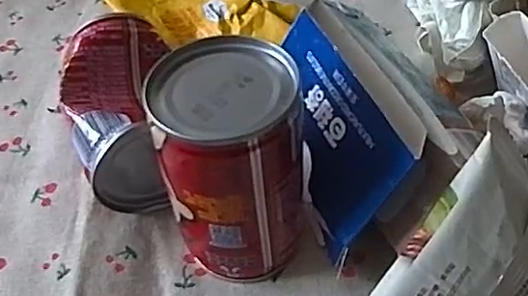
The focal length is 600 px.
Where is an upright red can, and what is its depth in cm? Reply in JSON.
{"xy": [235, 174], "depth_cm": 18.2}
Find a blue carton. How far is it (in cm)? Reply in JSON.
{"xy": [360, 125], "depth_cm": 21.2}
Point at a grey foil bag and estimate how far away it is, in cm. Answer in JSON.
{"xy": [471, 289], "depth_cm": 19.7}
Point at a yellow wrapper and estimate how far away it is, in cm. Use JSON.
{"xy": [201, 5], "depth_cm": 32.5}
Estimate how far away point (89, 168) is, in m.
0.221
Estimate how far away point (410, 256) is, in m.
0.196
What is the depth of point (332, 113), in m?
0.222
